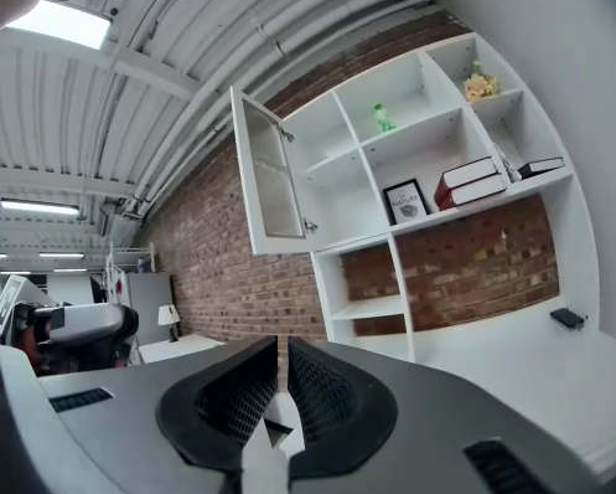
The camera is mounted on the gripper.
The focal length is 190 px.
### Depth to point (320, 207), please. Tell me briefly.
Roughly 34.0 inches from the viewpoint.

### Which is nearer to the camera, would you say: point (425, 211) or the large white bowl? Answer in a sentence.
I don't see the large white bowl anywhere in the frame.

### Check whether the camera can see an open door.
Yes

